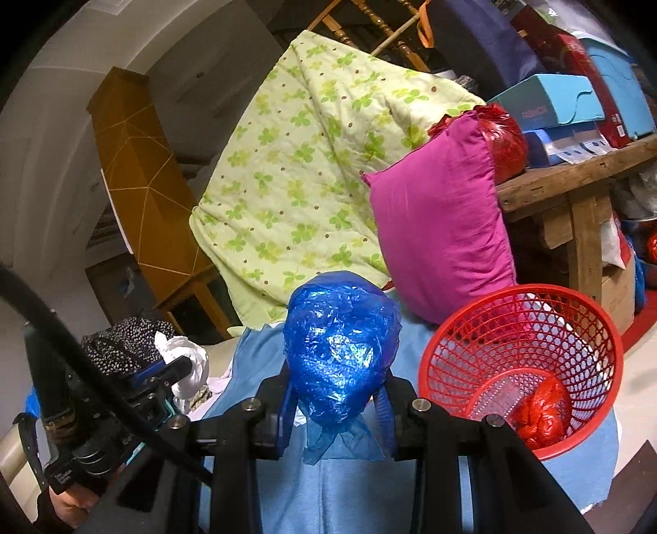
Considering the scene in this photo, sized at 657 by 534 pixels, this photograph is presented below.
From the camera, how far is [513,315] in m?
0.29

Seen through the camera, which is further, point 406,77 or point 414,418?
point 406,77

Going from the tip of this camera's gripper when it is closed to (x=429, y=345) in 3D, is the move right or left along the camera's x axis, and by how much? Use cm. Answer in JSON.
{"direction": "right", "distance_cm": 11.7}

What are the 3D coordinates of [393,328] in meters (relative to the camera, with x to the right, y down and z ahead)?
(0.026, 0.017, 0.104)

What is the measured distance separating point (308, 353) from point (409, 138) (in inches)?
27.34

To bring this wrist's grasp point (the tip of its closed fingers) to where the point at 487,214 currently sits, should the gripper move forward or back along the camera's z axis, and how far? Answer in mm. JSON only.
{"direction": "forward", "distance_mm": 155}

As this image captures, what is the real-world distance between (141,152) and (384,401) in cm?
170.9

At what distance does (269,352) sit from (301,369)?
2.732ft

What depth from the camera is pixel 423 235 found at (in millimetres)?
397

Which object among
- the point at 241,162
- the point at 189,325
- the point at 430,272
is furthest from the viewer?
the point at 189,325

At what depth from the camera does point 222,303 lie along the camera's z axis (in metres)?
1.30

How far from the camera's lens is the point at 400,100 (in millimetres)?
535

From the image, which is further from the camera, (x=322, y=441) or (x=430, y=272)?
(x=430, y=272)

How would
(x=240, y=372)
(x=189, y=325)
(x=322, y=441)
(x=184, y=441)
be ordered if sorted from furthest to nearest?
(x=189, y=325) > (x=240, y=372) > (x=322, y=441) > (x=184, y=441)

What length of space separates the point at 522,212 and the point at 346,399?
430 millimetres

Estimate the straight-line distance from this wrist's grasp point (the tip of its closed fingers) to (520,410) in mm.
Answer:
260

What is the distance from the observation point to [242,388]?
75.4 centimetres

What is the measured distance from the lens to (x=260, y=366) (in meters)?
0.84

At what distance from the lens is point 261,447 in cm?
6.6

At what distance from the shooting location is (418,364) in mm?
459

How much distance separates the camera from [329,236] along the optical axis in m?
1.14

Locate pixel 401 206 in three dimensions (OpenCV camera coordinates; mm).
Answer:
(126, -152, 431)

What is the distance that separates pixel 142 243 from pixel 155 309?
40.0 cm

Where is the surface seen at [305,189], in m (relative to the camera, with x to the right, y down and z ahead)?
(-0.129, -0.468, 1.122)

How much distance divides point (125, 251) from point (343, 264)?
4.56m

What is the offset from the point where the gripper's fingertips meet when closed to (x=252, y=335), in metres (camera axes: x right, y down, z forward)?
(-0.318, 0.147, 0.820)

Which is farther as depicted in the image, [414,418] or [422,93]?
[422,93]
